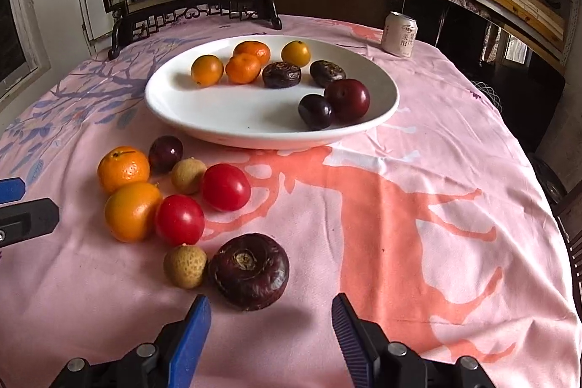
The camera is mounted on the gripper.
The width across the dark wrinkled fruit works out to 38 millimeters.
Looking at the drink can and the dark plum, the camera sits closer to the dark plum.
In the depth comparison of the dark wrinkled fruit and the white plate, the closer one is the dark wrinkled fruit.
The estimated distance from the dark plum seen at column 166, row 153 to the white plate seen at column 234, row 123 is 69 millimeters.
